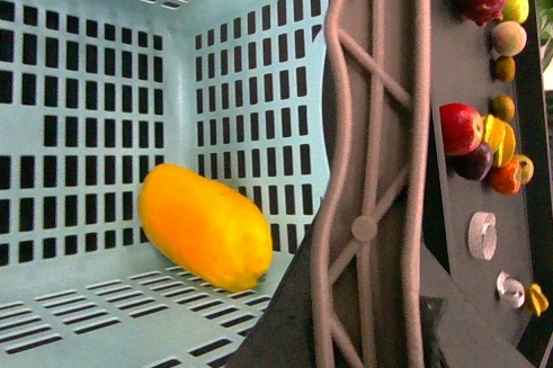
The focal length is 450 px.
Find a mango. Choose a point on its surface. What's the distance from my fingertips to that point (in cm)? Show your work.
Where the fingertips would meet: pixel (356, 211), depth: about 10.2 cm
Mango: pixel (205, 226), depth: about 30.8 cm
Forward = object depth - fingertip depth = 30.8 - 10.2 = 20.6 cm
Right of the fingertips: about -8.2 cm
Down from the fingertips: about 4.8 cm
Distance = sqrt(forward^2 + right^2 + down^2) = sqrt(20.6^2 + (-8.2)^2 + 4.8^2) = 22.7 cm
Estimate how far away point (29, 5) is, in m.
0.29
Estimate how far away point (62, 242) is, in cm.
30.2
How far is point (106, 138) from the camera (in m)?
0.33
